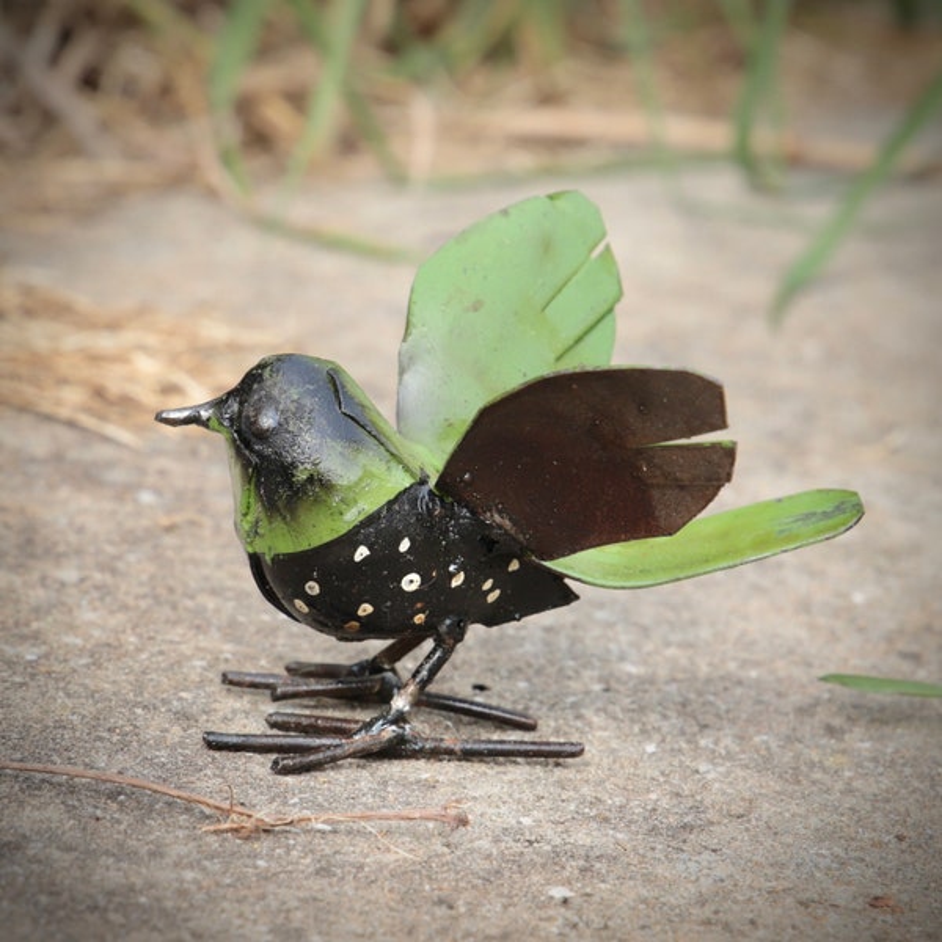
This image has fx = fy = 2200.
1. Depth reading at the brown rusted wing located at 592,459? (Unit: cm) Leave out the unit.
41.9
2. What depth does the camera see pixel 465,803 at? (Unit: cm) Leave out the unit.
43.0
3. If I'm looking through this camera, how far away is pixel 708,694? (Unit: cm) Leave out the unit.
49.7
